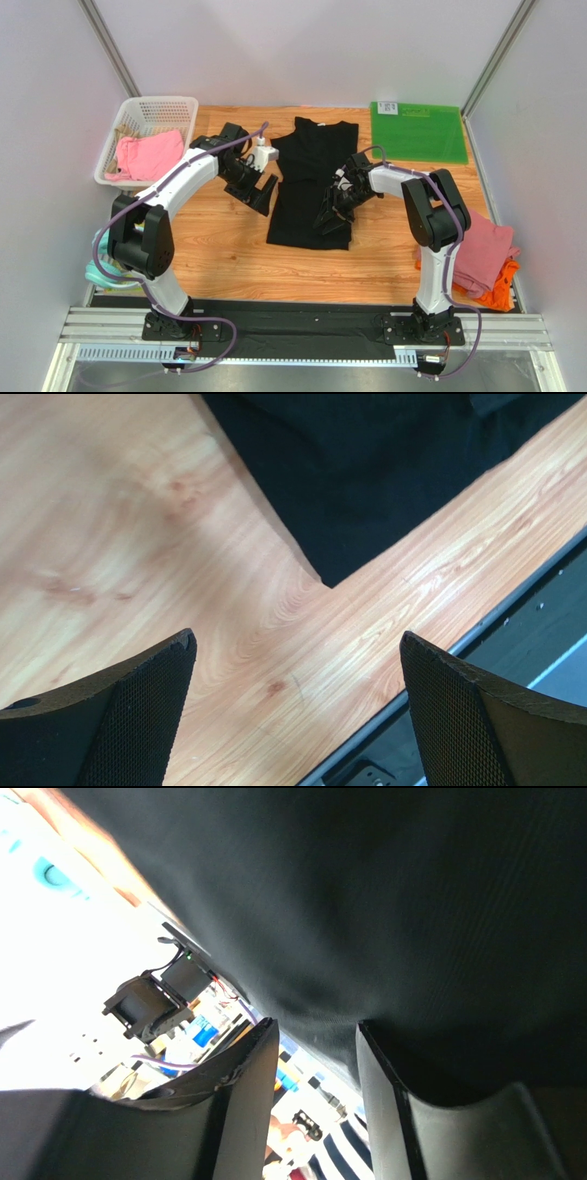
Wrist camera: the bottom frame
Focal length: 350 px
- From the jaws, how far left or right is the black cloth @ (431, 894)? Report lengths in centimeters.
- 2.7 cm to the right
